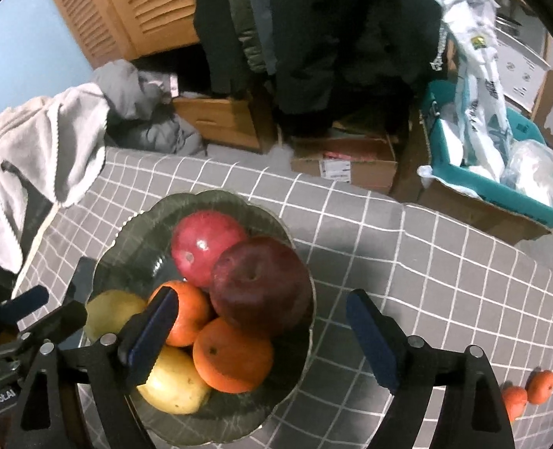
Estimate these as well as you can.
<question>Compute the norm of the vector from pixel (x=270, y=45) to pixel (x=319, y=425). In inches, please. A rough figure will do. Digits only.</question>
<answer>20</answer>
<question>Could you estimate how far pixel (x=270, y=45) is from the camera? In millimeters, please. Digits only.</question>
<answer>334</answer>
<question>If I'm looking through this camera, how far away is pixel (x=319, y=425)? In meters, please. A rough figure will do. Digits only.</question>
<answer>0.14</answer>
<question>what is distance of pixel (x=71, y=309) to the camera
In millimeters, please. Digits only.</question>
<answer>97</answer>
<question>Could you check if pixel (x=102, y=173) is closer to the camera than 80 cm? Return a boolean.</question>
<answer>true</answer>
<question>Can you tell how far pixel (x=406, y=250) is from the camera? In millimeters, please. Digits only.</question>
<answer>196</answer>
